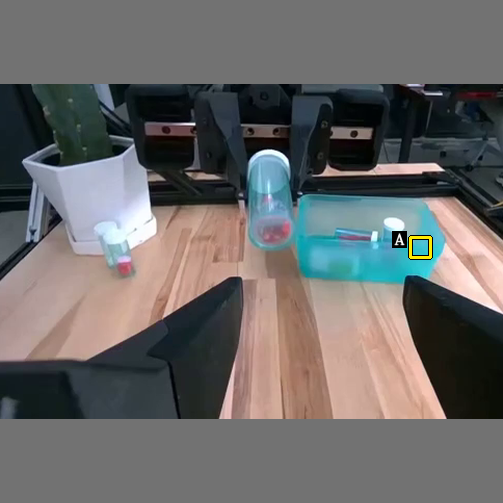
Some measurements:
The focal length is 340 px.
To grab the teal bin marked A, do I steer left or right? From what I can see, right.
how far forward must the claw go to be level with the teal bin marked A That'd be 10.7 inches.
